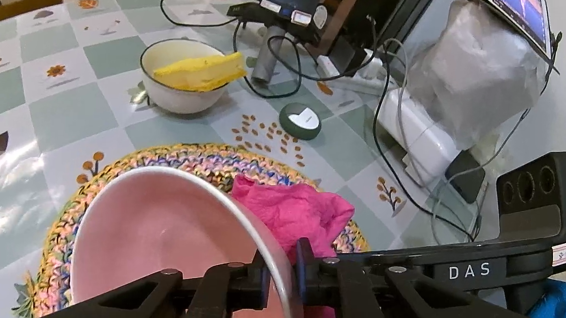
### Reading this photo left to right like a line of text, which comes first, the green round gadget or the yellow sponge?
the yellow sponge

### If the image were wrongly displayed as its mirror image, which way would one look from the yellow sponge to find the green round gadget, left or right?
left

